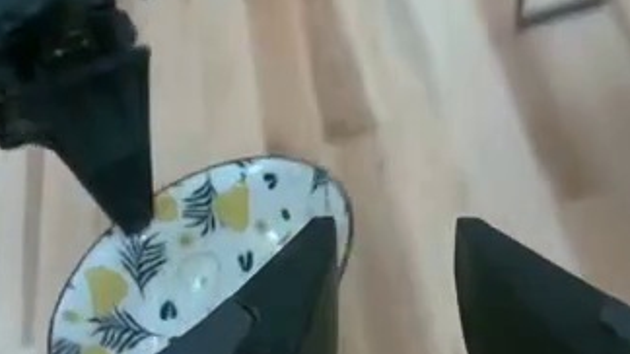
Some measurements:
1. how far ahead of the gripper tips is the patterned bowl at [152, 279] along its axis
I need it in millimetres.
232
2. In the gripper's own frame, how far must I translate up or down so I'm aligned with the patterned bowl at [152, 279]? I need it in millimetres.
165 down
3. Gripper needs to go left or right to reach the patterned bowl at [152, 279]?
left
